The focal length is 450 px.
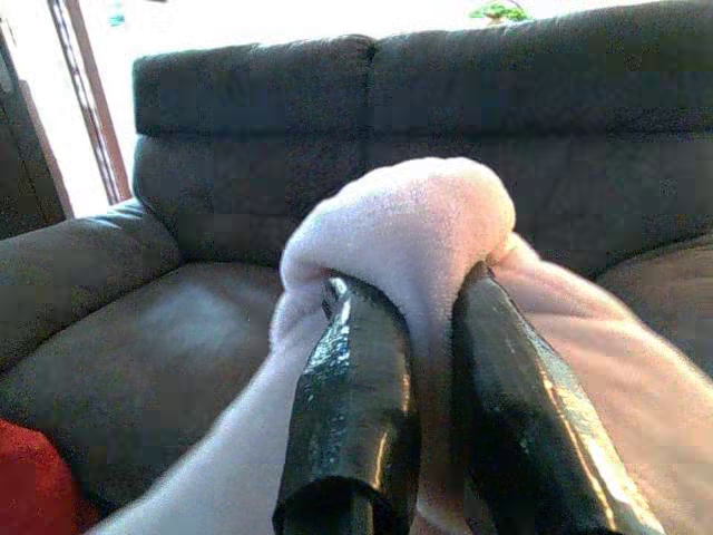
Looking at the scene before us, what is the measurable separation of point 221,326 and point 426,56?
0.665m

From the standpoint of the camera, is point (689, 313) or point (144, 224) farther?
point (144, 224)

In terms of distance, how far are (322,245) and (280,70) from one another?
40.08 inches

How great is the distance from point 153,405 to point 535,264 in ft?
2.360

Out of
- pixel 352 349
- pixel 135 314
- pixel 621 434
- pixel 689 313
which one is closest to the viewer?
pixel 352 349

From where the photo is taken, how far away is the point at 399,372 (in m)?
0.061

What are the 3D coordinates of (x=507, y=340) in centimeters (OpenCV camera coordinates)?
(2.1, 1.1, 6.3)

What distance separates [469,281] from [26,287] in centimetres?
103.0

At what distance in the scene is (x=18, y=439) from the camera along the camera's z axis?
0.702 metres

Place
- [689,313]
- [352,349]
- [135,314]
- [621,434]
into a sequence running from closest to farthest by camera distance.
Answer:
[352,349], [621,434], [689,313], [135,314]

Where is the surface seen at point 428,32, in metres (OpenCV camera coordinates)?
(0.148, -0.479, 0.914)

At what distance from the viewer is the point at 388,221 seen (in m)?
0.081

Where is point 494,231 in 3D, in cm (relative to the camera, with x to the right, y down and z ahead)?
(2.9, -0.7, 9.3)

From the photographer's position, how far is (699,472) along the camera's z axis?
8.3 centimetres

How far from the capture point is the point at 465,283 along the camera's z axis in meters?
0.076

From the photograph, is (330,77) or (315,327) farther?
(330,77)

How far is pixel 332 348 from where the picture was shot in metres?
0.064

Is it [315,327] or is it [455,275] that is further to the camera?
[315,327]

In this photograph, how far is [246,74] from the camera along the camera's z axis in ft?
3.374

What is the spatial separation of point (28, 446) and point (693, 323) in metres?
0.988

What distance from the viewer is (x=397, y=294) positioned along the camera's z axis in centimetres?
7.5

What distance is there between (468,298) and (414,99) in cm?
92.4

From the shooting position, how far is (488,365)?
0.061 metres
